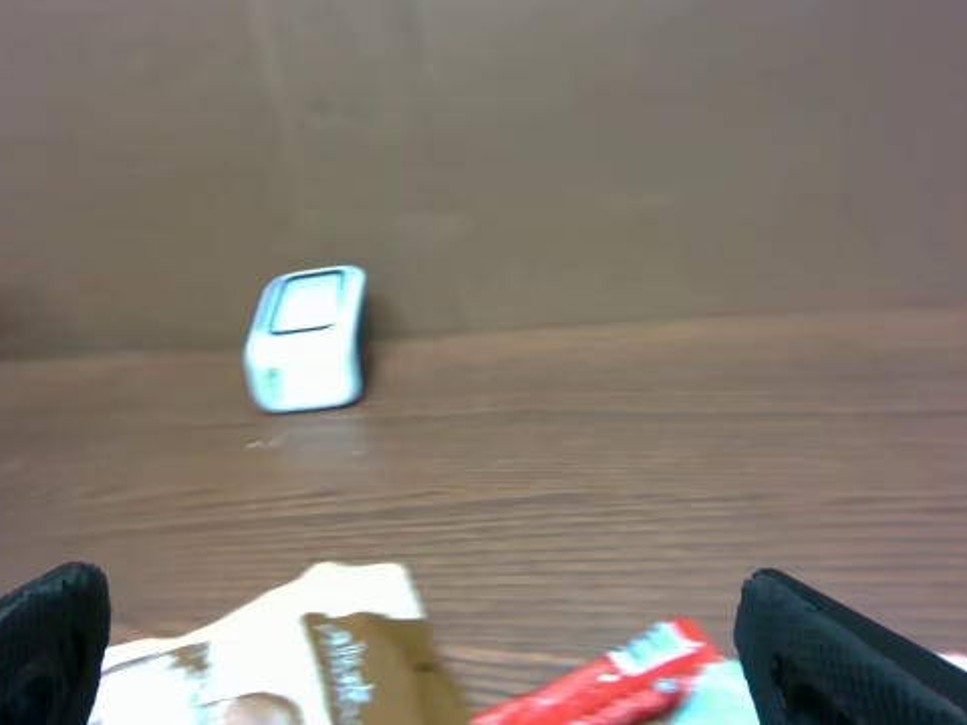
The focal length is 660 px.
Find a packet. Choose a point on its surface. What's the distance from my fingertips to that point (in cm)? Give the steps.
Where the fingertips would meet: at (426, 599), depth ≈ 9.5 cm
Packet: at (319, 657), depth ≈ 28.1 cm
Ahead = object depth - fingertip depth = 28.1 - 9.5 = 18.6 cm
Right of the fingertips ≈ -4.6 cm
Down from the fingertips ≈ 9.4 cm
Straight-line distance = √(ahead² + right² + down²) = √(18.6² + (-4.6)² + 9.4²) = 21.3 cm
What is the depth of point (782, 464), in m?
0.39
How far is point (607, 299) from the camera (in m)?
0.61
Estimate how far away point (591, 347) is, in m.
0.58
